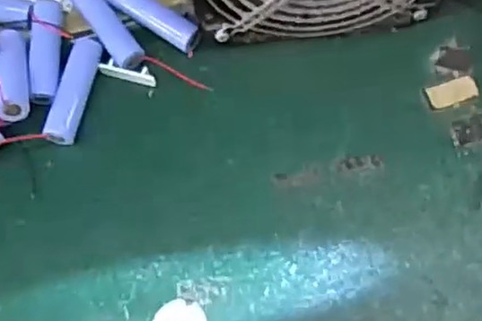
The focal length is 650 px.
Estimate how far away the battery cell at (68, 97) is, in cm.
39.0
